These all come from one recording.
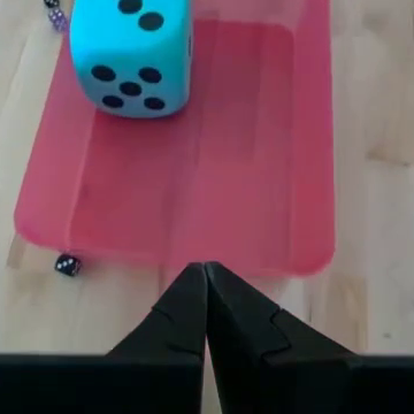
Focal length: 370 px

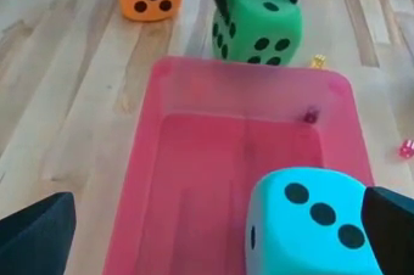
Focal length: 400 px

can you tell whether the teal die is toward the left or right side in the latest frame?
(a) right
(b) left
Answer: (a)
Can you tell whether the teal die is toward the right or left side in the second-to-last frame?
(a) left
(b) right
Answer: (a)
